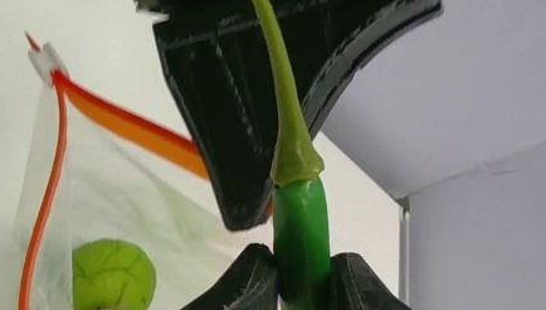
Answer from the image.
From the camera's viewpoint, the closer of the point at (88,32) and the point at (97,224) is the point at (97,224).
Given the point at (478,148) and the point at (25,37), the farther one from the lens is the point at (478,148).
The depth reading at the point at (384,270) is 29.4 inches.
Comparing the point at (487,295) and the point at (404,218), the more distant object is the point at (404,218).
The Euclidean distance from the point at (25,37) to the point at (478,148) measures 23.9 inches.
